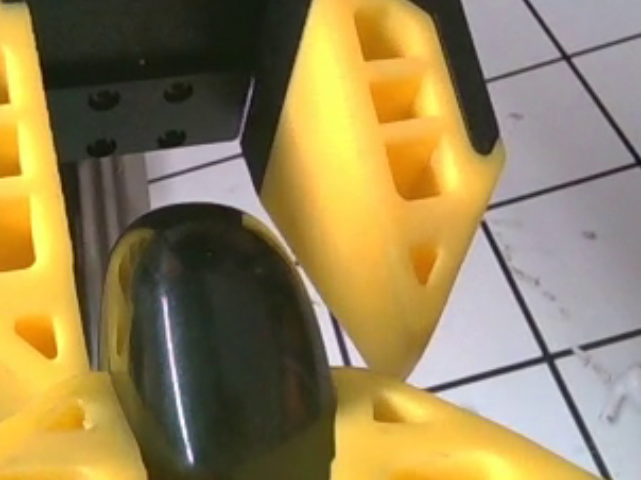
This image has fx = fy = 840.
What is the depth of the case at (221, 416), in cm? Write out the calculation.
Real size ≈ 1.9 cm
Edges: (137, 435), (336, 391)
Apparent size = √((336 - 137)² + (435 - 391)²) = 204 px
Distance from the camera = focal length · real size / apparent size = 840 · 1.9 / 204 = 7.8 cm
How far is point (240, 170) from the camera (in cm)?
57.3
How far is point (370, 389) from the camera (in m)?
0.085
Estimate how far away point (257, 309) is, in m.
0.079
